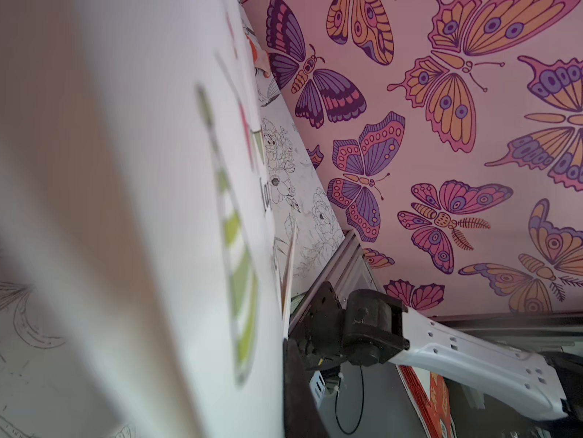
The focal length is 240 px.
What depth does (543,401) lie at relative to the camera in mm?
304

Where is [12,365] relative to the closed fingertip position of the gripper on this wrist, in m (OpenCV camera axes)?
(-0.202, 0.053, 0.078)

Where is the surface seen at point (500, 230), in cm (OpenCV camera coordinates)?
(40.6, 2.0, 49.6)

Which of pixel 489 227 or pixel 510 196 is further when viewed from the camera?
pixel 489 227

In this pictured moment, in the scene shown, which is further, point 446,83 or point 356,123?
point 356,123

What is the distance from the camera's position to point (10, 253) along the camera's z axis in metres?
0.19

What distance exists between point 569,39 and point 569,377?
43.5 cm

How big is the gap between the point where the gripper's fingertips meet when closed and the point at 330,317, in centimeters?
31.7

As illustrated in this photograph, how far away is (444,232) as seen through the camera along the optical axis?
54.7 cm

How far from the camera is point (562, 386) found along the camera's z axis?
1.032ft

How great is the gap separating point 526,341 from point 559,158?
13.09 inches

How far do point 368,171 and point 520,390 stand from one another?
1.349ft

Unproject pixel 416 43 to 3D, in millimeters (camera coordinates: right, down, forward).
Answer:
(228, -302, 456)

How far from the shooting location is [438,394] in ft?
2.34

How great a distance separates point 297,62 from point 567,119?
0.49 meters

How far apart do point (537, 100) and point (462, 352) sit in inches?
15.41

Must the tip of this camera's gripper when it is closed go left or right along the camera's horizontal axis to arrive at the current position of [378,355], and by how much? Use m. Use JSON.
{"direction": "right", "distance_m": 0.116}

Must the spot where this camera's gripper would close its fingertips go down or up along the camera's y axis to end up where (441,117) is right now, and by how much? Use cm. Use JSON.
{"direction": "up", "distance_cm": 23.1}

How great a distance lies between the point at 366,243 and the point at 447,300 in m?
0.22

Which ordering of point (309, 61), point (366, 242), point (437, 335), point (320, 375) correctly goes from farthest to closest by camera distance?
point (366, 242), point (309, 61), point (320, 375), point (437, 335)

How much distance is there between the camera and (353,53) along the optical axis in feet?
1.67

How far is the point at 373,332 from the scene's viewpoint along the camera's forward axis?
1.066 ft

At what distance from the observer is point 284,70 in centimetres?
58.9

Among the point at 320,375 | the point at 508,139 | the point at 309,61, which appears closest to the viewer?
the point at 320,375

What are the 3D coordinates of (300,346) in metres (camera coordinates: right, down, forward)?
(0.013, 0.188, 0.392)

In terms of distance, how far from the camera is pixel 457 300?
0.59 m

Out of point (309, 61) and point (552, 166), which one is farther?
point (309, 61)
